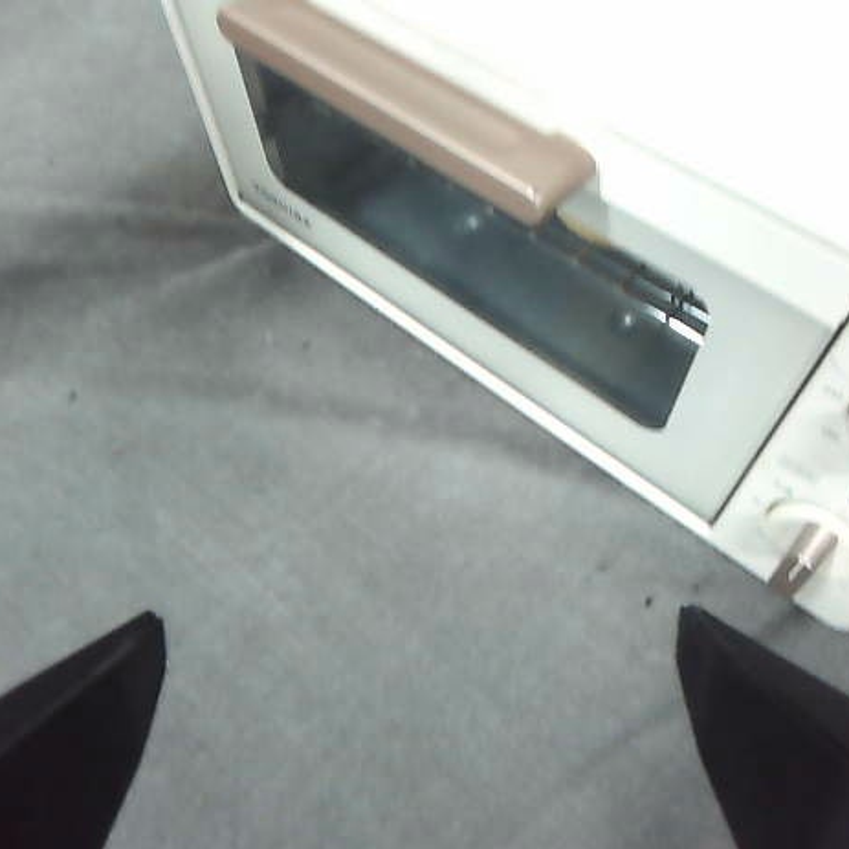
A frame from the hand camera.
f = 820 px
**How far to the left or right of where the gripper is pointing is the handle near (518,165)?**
right: 27mm

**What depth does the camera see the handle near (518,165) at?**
234mm

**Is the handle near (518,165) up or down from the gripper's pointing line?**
up

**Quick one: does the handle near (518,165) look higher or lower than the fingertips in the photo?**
higher

